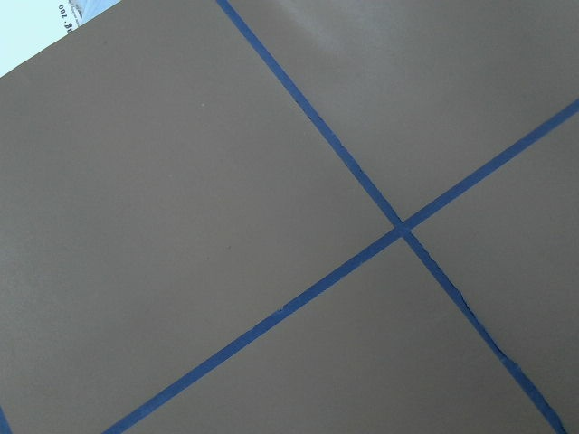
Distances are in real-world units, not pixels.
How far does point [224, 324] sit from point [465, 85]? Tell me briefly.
About 325 mm apart.

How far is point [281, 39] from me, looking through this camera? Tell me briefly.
It's about 440 mm away.

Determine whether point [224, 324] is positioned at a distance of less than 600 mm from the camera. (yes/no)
yes

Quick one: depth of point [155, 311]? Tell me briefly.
Approximately 390 mm.

